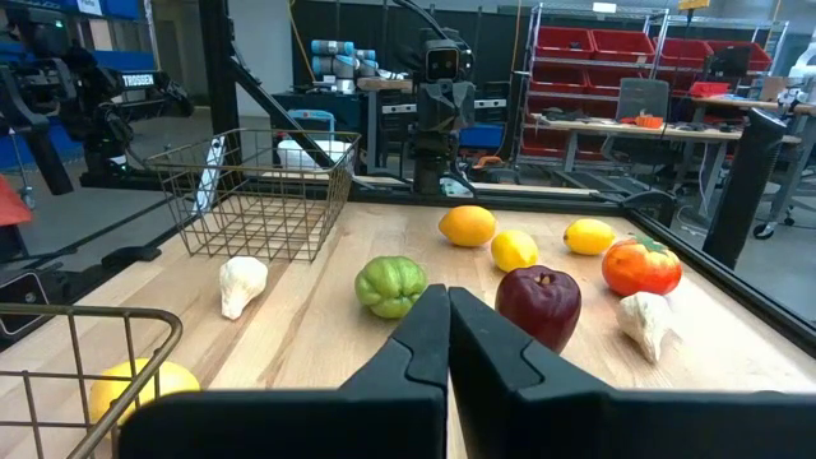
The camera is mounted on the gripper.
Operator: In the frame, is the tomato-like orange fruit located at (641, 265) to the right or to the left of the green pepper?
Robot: Right.
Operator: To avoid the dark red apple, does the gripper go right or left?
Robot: Left.
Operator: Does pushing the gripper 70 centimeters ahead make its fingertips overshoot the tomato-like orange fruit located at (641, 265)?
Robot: Yes.
